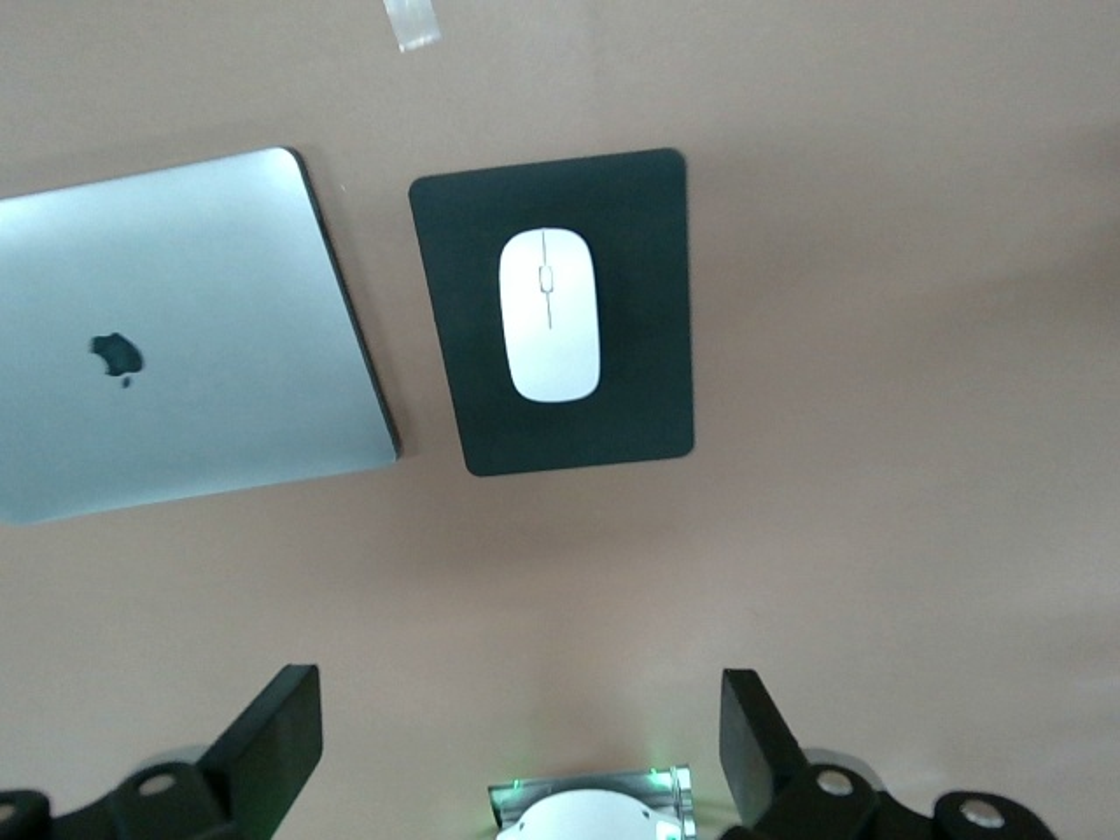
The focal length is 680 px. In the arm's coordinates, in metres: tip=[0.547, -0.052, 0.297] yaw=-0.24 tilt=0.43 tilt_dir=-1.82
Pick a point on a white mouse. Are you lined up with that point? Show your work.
White mouse: at (546, 272)
Spot straight below the gripper: (549, 297)
Offset right in the picture ≈ -0.001 m
Offset up in the picture ≈ 0.016 m
Picture right, in the arm's axes = (cos(yaw), sin(yaw)) = (cos(-0.24), sin(-0.24)) = (0.971, -0.238)
Picture up, in the arm's axes = (-sin(yaw), cos(yaw)) = (0.238, 0.971)
Move = offset right * picture right + offset up * picture up = -0.001 * (0.971, -0.238) + 0.016 * (0.238, 0.971) = (0.003, 0.016) m
Goal = tip + move = (0.547, -0.052) + (0.003, 0.016) = (0.550, -0.036) m
Length of the move = sqrt(0.003^2 + 0.016^2) = 0.016 m
Lined up (within 0.02 m)? 0.016 < 0.02, so yes
